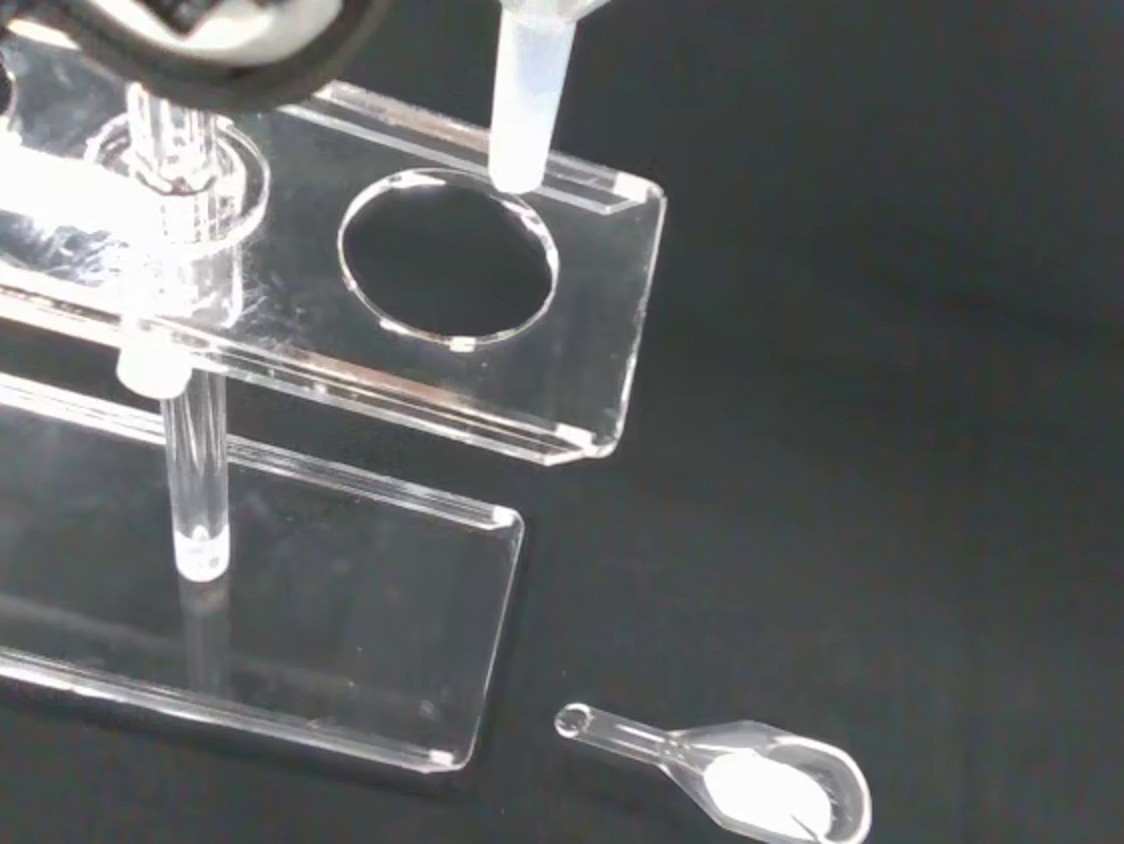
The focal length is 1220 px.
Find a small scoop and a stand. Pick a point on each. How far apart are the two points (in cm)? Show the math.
Small scoop: pixel (755, 781), depth: about 40.6 cm
Stand: pixel (455, 345), depth: about 24.5 cm
Difference across the image: about 15.4 cm
Depth difference = 40.6 - 24.5 = 16.1 cm
Total distance = sqrt(difference across the image^2 + depth difference^2) = sqrt(15.4^2 + 16.1^2) = 22.3 cm
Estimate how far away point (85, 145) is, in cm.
25.1
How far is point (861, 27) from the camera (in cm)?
63.7
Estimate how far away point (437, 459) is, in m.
0.447
